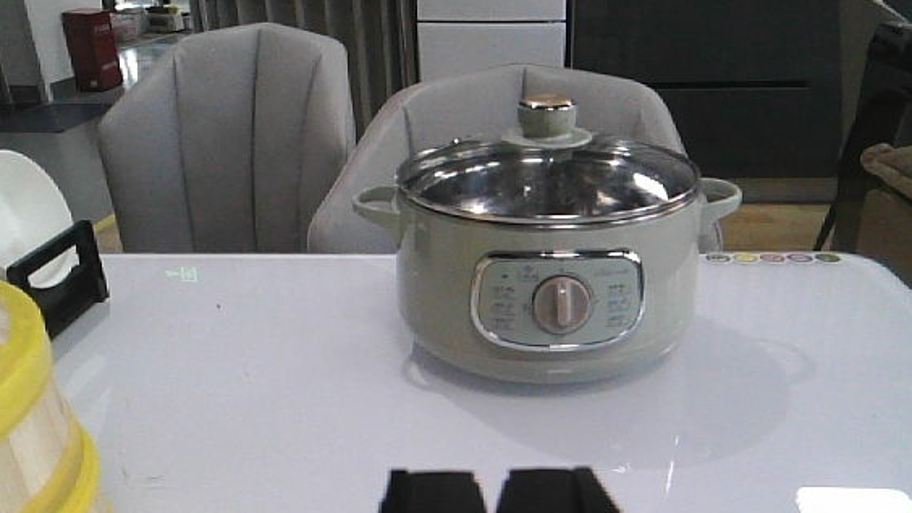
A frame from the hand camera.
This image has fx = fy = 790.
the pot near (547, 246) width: 25.0 cm
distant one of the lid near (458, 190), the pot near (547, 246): the lid
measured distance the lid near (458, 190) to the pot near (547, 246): 14.1 cm
